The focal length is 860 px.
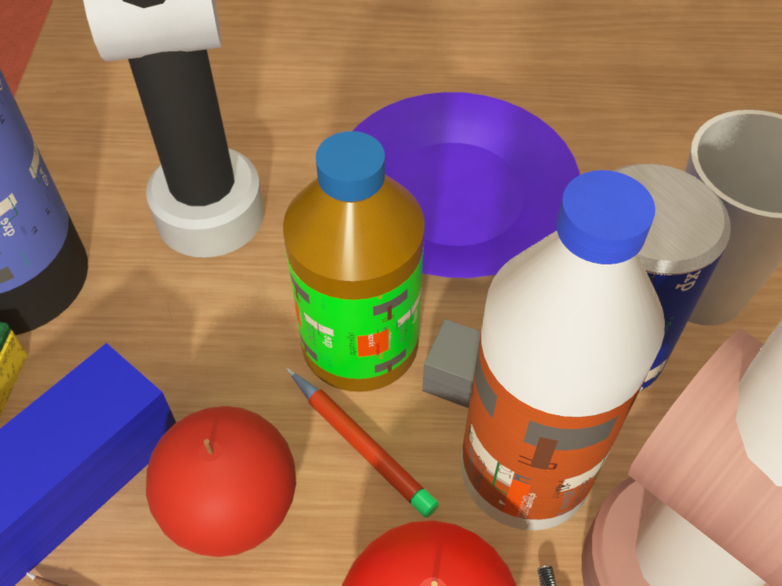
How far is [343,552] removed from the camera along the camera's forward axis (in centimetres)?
42.9

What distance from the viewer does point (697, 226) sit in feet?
1.28

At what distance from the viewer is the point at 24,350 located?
1.602 feet

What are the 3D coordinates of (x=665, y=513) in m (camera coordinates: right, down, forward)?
(0.111, 0.090, 0.351)

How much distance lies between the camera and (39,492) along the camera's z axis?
0.40m

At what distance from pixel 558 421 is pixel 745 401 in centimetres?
7.5

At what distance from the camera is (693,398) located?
29.3 cm

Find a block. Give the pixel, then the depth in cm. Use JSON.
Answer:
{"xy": [452, 363], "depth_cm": 45.5}

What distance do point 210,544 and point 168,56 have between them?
9.16 inches

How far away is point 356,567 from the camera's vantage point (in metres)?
0.37

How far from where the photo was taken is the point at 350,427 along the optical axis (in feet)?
1.50

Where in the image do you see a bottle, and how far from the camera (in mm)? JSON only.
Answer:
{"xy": [355, 266], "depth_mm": 391}

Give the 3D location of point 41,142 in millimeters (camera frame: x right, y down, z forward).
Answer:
(-238, -103, 591)

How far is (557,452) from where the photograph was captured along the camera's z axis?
14.12 inches

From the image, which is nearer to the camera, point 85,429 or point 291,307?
point 85,429

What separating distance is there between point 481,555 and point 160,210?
279 millimetres

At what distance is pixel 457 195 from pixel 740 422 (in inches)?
11.85

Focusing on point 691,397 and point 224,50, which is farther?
point 224,50

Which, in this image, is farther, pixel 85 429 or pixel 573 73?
pixel 573 73
